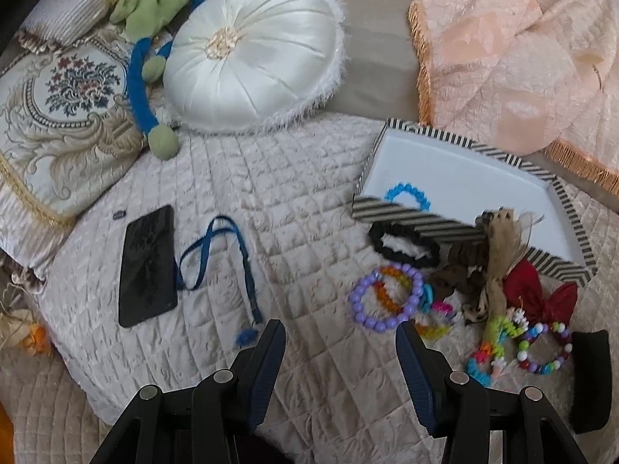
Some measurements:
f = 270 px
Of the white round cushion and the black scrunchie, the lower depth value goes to the black scrunchie.
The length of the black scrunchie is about 76 mm.
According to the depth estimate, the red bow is 208 mm from the camera.
